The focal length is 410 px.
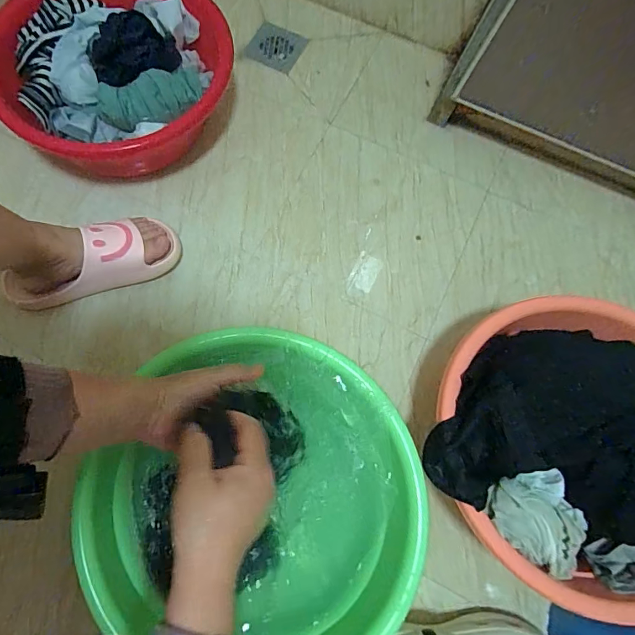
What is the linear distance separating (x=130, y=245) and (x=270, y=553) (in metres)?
0.445

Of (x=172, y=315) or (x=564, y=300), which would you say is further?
(x=172, y=315)

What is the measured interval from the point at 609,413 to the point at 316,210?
46.6cm

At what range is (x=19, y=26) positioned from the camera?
23.16 inches

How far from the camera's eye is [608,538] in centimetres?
52.0

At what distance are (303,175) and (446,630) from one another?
0.667 m

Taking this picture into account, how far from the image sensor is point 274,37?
31.64 inches

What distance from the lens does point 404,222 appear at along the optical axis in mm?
712

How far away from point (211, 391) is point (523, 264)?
21.44 inches

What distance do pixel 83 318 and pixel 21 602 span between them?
38.9 cm

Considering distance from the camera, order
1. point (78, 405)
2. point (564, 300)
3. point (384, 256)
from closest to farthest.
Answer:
point (78, 405), point (564, 300), point (384, 256)

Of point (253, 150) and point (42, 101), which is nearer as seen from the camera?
point (42, 101)

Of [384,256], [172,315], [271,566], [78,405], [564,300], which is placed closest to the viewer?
[78,405]

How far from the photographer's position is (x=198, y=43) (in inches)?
25.79

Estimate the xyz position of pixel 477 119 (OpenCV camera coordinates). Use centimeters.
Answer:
(25.4, -32.6, 72.7)

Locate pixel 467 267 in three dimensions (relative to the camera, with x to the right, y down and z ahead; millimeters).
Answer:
(229, -81, 698)

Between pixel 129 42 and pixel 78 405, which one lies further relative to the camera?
pixel 129 42

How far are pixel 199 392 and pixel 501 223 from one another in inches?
22.62

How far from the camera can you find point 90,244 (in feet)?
1.760

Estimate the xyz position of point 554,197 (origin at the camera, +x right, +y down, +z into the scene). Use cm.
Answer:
(37.8, -19.8, 74.4)

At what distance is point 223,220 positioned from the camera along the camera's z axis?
67.4 cm

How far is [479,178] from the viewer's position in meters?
0.751

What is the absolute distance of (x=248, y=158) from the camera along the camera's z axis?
0.715m
